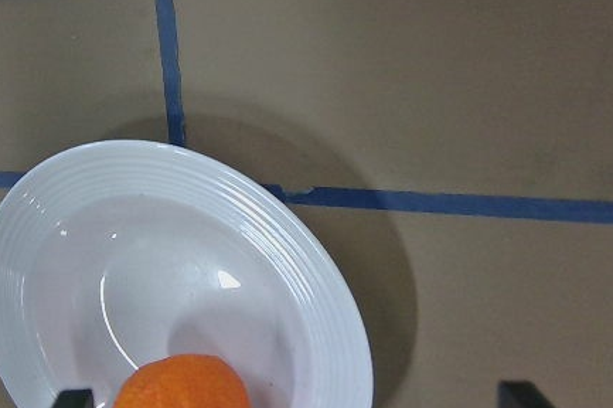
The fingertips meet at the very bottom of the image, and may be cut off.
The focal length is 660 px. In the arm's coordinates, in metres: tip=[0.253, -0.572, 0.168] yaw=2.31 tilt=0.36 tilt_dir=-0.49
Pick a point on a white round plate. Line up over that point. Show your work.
White round plate: pixel (135, 252)
Going straight down, the gripper lands at: (383, 208)
Error right in the picture ≈ -0.131 m
Error up in the picture ≈ -0.034 m
Picture right, in the arm's axes = (cos(yaw), sin(yaw)) = (cos(2.31), sin(2.31)) = (-0.674, 0.739)
Picture up, in the arm's axes = (-sin(yaw), cos(yaw)) = (-0.739, -0.674)
Move = error right × picture right + error up × picture up = -0.131 × (-0.674, 0.739) + (-0.034) × (-0.739, -0.674) = (0.113, -0.074) m
Target = tip + move = (0.253, -0.572) + (0.113, -0.074) = (0.366, -0.646) m
Distance to move = √(0.113² + (-0.074)²) = 0.135 m
Lined up before moving (within 0.02 m)? 0.135 ≥ 0.02, so no
